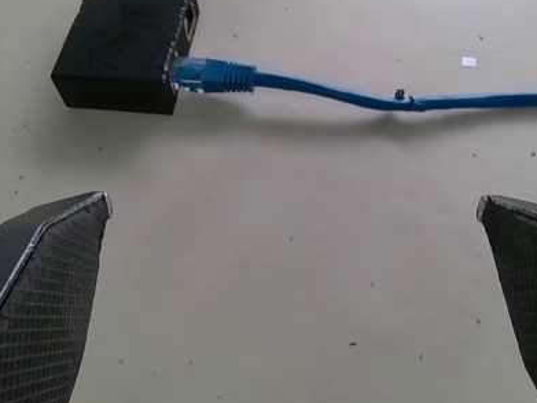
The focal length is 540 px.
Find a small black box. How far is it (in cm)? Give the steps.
Position in the image: (133, 28)
Opposite edges: (66, 40), (188, 49)
Span in pixels = √((188 - 66)² + (49 - 40)²) = 122 px
Physical span ≈ 4.8 cm
Depth = focal length × physical span / span in pixels = 540 × 4.8 / 122 = 21.2 cm
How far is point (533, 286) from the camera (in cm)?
8.4
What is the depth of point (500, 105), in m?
0.209
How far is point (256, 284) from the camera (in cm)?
17.8
